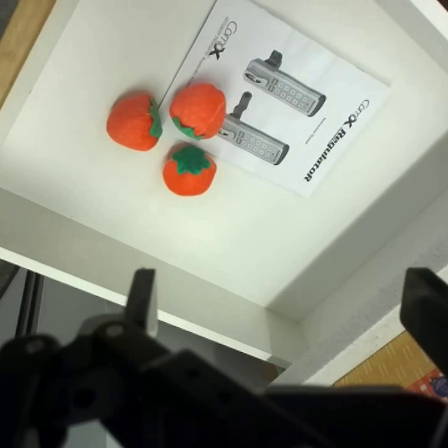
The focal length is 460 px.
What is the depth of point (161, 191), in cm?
51.7
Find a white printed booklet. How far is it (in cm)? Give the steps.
Position in the image: (325, 119)
Opposite edges: (234, 164), (308, 37)
Size in the image = √((308 - 234)² + (164 - 37)²) = 147 px
Real size ≈ 14.6 cm
Depth = focal length × real size / size in the image = 460 × 14.6 / 147 = 45.7 cm
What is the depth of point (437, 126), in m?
0.513
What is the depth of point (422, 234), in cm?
55.5
